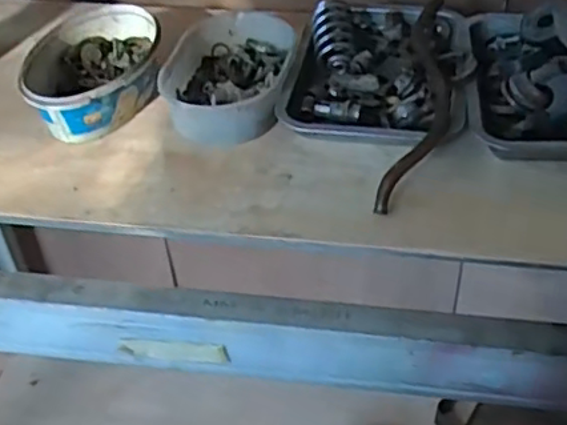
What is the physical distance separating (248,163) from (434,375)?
0.862 feet

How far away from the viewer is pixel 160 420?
4.430ft

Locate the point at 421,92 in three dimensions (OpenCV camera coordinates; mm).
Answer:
(139, -121, 745)

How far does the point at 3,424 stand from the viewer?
1.457m

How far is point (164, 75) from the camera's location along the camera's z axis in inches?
29.70

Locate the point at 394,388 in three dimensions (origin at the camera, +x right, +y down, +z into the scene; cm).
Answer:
(10.1, 16.0, 67.0)

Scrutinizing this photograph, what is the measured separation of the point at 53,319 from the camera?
0.696m

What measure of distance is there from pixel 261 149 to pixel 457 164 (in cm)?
18.8

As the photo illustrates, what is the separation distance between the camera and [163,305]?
658mm

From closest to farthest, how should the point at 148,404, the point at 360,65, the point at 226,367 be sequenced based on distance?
1. the point at 226,367
2. the point at 360,65
3. the point at 148,404

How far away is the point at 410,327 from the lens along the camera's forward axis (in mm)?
633

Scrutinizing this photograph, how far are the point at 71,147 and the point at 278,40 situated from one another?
0.846ft

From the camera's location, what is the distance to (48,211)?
0.685 m

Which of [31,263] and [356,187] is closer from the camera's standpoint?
[356,187]

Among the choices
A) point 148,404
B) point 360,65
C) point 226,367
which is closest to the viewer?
point 226,367

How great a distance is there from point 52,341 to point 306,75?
36.5cm

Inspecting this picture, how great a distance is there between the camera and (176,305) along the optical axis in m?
0.657

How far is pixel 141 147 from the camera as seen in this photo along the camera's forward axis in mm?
757

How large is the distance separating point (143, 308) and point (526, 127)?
391mm

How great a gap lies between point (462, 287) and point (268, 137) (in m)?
0.752

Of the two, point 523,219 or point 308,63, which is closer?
point 523,219

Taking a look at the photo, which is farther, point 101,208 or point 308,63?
point 308,63

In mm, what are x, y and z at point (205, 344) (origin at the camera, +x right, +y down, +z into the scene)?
(-69, 117, 667)
